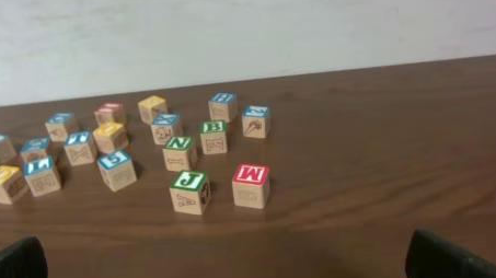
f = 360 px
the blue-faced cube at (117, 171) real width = 3.5 centimeters
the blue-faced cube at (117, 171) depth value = 38.1 centimeters
